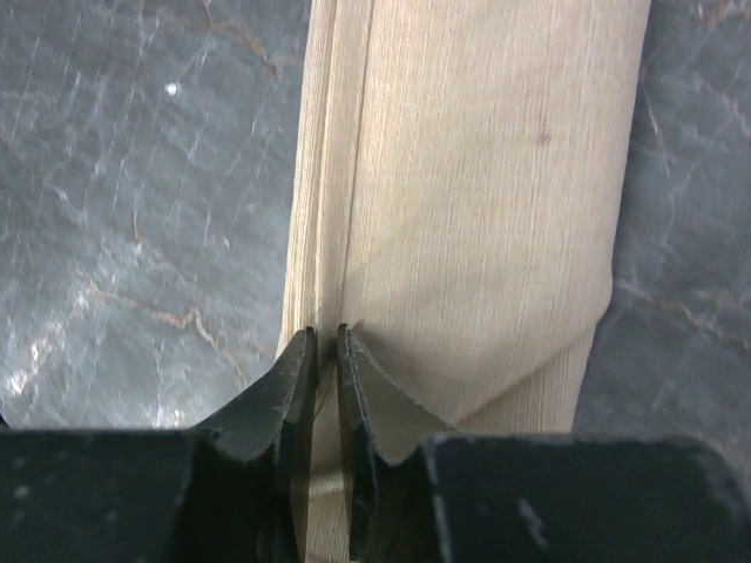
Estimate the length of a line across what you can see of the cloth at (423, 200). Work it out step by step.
Real size ≈ 8.8 cm
Opposite edges: (295, 186), (616, 222)
Size in the image = √((616 - 295)² + (222 - 186)²) = 323 px
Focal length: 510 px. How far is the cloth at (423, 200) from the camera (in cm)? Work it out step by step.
Distance from the camera = focal length × real size / size in the image = 510 × 8.8 / 323 = 13.9 cm
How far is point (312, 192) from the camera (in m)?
0.152
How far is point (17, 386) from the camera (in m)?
0.218
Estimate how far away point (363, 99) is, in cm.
14.5
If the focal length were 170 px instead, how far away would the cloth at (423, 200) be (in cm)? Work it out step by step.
Distance from the camera = focal length × real size / size in the image = 170 × 8.8 / 323 = 4.6 cm
